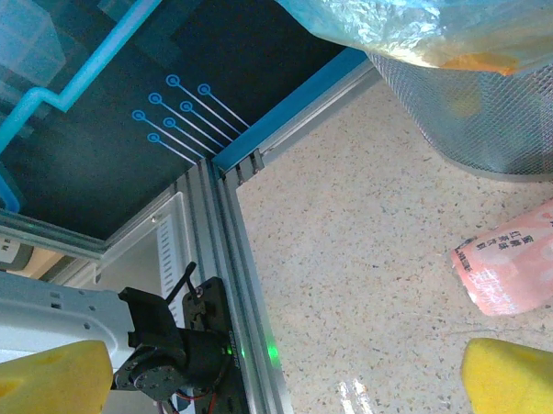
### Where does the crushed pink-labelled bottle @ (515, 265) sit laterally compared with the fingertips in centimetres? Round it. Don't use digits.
fifteen centimetres to the right

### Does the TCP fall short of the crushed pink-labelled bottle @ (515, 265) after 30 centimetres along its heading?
no

